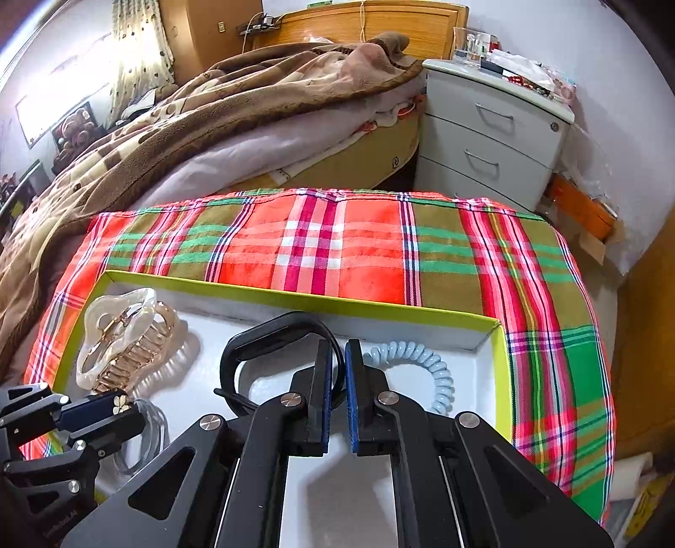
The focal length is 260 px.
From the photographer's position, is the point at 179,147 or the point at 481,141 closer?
the point at 179,147

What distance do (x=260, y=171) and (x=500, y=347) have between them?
1.532ft

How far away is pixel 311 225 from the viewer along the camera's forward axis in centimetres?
18.5

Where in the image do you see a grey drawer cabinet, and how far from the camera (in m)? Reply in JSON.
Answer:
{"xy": [494, 134], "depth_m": 0.482}

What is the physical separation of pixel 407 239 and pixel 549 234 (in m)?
0.152

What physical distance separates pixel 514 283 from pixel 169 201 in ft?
1.556

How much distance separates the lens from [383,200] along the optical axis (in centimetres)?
19.9

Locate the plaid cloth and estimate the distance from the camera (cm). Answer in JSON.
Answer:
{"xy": [338, 244], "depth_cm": 17.5}

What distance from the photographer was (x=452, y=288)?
0.502 ft

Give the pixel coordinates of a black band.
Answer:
(269,337)

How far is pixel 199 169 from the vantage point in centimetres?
36.5

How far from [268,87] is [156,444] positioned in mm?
597

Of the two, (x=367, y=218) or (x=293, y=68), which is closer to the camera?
(x=367, y=218)

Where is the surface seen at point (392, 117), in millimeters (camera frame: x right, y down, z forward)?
(151, -444, 584)

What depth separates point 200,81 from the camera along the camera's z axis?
785 mm

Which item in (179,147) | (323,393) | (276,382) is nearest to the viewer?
(323,393)

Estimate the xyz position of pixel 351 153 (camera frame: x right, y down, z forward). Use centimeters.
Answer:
(3.7, -30.5, 55.7)

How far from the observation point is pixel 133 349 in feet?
0.377

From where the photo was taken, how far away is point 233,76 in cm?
77.5

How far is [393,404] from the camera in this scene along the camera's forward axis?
74mm

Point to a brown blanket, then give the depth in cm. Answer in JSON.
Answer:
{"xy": [189, 118], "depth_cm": 36.1}

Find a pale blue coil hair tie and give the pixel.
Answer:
[425,370]
